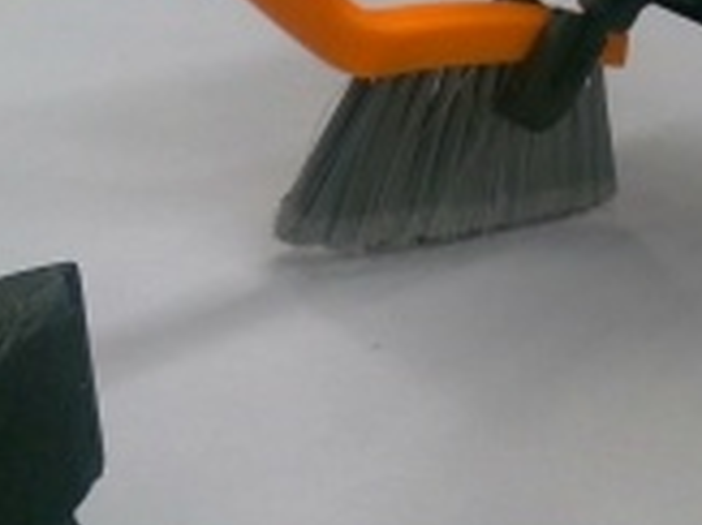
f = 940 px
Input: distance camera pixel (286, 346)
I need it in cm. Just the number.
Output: 28.1
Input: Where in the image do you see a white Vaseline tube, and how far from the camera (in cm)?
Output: Not in frame
